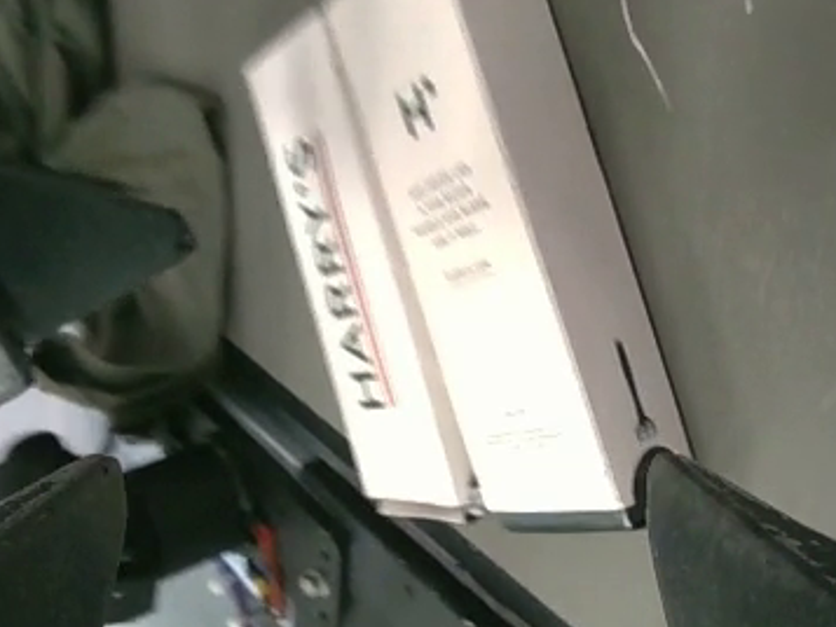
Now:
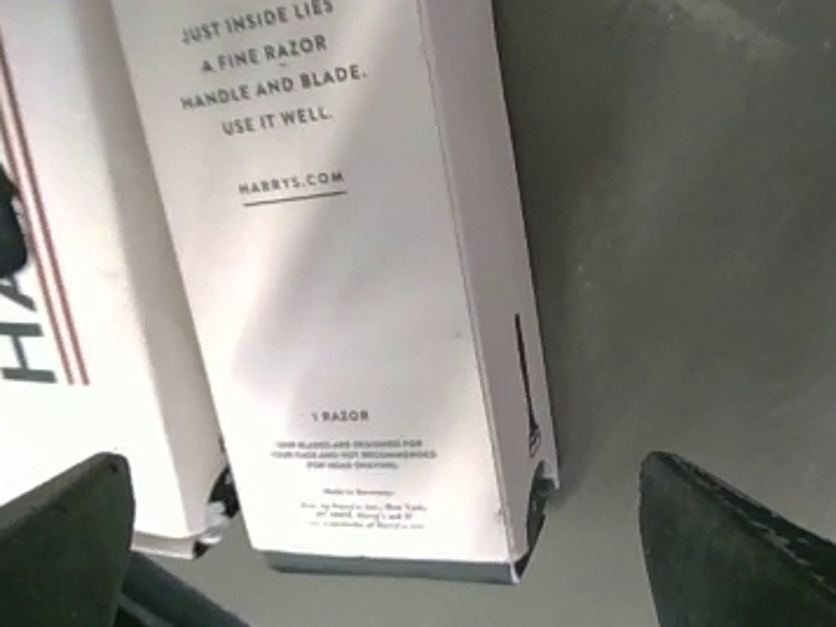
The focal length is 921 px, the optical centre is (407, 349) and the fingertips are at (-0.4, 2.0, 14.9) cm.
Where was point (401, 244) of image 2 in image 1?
[524, 301]
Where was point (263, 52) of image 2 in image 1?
[444, 199]
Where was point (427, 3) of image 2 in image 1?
[514, 162]
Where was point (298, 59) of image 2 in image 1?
[460, 200]
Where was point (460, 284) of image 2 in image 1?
[556, 323]
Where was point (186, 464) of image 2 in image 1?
[452, 455]
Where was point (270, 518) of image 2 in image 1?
[493, 490]
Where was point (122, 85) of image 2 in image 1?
[393, 228]
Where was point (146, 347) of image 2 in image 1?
[424, 381]
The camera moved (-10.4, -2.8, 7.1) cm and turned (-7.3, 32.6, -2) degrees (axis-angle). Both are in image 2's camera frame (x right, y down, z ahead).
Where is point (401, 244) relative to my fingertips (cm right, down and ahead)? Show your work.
Same point in image 1: (524, 301)
Lens distortion: small
Without the rotation = (524, 301) rotated by (7.3, -32.6, 2) degrees = (-29, 162)
Parallax in x = -29 - 401 = -430 px
Pixels from centre = -29 - 407 = -436 px
Depth = (focal length * move right - pixels from centre * move ahead) / parallax = (921 * (-10.4) - (-436) * 7.1) / (-430) = (-9578.4 - (-3095.6)) / (-430) = -6482.8 / (-430) = 15.1 cm
Right of the camera = (x - centre x) * depth / focal length = (401 - 407) * 15.1 / 921 = -0.1 cm
Down from the camera = (y - centre y) * depth / focal length = (244 - 349) * 15.1 / 921 = -1.7 cm
From the fingertips = (right, down, depth) - fingertips = (-0.1, -1.7, 15.1) - (-0.4, 2.0, 14.9) = (0.3, -3.7, 0.2) cm
Is that point where the fingertips would close? no
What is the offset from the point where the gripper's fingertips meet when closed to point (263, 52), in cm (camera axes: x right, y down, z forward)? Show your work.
Same point in image 1: (444, 199)
Lens distortion: small
Without the rotation = (444, 199) rotated by (7.3, -32.6, 2) degrees = (-131, 29)
Parallax in x = -131 - 263 = -394 px
Pixels from centre = -131 - 407 = -538 px
Depth = (focal length * move right - pixels from centre * move ahead) / parallax = (921 * (-10.4) - (-538) * 7.1) / (-394) = (-9578.4 - (-3819.8)) / (-394) = -5758.6 / (-394) = 14.6 cm
Right of the camera = (x - centre x) * depth / focal length = (263 - 407) * 14.6 / 921 = -2.3 cm
Down from the camera = (y - centre y) * depth / focal length = (52 - 349) * 14.6 / 921 = -4.7 cm
From the fingertips = (right, down, depth) - fingertips = (-2.3, -4.7, 14.6) - (-0.4, 2.0, 14.9) = (-1.9, -6.7, -0.3) cm
Is that point where the fingertips would close? no
